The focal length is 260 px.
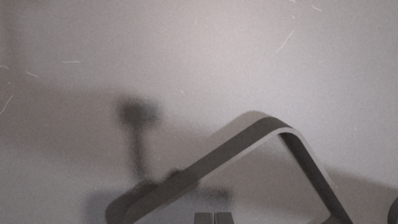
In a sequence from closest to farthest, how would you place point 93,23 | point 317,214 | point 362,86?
point 93,23, point 362,86, point 317,214

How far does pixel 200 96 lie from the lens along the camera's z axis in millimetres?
330

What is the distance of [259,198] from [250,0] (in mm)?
258

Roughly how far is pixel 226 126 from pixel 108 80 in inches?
6.28

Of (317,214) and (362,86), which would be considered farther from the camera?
(317,214)

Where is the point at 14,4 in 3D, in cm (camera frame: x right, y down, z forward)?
(-21.4, -12.5, 30.1)

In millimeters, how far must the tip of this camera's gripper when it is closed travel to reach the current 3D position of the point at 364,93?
283

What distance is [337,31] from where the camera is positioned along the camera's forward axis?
32.3cm

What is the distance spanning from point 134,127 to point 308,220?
10.78 inches

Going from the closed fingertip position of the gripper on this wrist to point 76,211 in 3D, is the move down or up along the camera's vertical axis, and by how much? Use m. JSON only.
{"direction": "down", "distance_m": 0.061}

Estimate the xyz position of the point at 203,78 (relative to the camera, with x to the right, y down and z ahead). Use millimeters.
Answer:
(6, -42, 326)

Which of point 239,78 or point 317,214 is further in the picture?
point 317,214

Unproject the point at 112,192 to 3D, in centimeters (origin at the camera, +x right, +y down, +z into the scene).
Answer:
(-11.7, 10.8, 34.9)

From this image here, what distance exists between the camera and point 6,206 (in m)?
0.35

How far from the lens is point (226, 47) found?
0.32 m

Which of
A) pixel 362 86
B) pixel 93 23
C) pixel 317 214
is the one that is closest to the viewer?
pixel 93 23

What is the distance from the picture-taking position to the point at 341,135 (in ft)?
1.14

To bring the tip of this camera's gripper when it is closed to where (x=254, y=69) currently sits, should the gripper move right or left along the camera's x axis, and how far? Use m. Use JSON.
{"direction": "right", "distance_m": 0.061}

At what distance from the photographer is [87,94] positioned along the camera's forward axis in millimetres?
324

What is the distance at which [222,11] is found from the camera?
1.025 feet

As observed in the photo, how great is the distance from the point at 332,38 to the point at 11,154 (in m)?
0.43

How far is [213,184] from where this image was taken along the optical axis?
350 mm

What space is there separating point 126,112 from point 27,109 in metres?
0.12

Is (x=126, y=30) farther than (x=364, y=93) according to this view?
No

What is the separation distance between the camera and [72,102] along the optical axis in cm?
32.5

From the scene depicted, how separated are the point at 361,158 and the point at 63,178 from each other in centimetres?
40.2

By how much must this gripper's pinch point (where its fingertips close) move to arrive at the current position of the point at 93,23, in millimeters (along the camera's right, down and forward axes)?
(-135, -179, 137)
